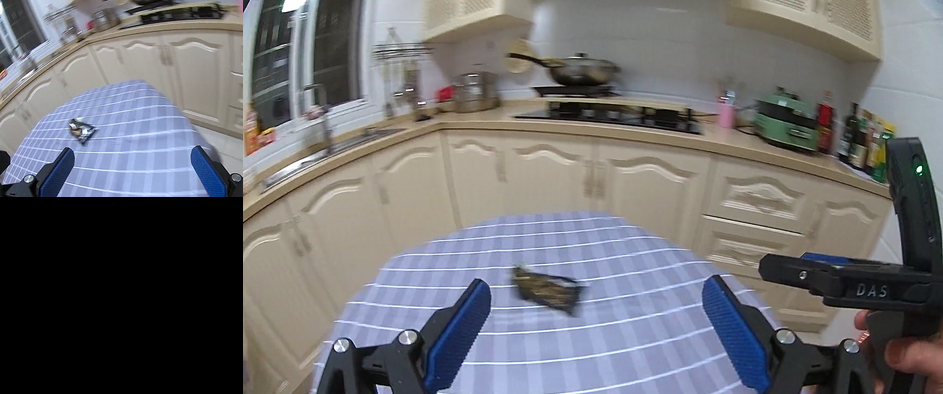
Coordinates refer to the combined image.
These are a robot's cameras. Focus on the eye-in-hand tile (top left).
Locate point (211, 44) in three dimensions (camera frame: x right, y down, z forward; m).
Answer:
(0.431, -0.273, 0.575)

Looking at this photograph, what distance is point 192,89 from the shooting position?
2.781 feet

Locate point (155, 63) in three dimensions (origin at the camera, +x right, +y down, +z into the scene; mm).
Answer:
(223, -235, 942)

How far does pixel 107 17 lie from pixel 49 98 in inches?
41.48

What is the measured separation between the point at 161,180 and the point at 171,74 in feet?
2.657

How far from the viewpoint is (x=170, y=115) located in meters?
0.281

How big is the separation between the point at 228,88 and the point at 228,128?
1.106ft

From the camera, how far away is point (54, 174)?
0.078m

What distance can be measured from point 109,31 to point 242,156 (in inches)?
56.33

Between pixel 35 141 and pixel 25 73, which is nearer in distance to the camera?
pixel 35 141

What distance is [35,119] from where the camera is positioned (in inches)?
44.89

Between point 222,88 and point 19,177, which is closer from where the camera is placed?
point 19,177

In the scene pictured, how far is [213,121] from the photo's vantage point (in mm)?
858

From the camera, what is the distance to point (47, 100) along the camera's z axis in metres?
1.199

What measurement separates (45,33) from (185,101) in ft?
5.851

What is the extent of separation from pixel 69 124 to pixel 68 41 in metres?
1.719

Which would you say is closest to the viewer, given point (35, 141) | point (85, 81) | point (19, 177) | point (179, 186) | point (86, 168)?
point (179, 186)

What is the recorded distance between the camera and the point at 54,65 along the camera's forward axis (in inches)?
46.75

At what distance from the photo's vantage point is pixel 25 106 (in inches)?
41.93

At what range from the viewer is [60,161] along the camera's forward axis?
0.294 ft

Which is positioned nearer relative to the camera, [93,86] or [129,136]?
[129,136]

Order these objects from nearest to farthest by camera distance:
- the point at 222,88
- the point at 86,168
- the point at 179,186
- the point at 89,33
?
the point at 179,186
the point at 86,168
the point at 222,88
the point at 89,33

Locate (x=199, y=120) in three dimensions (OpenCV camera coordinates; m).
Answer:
(0.579, 0.159, 0.960)
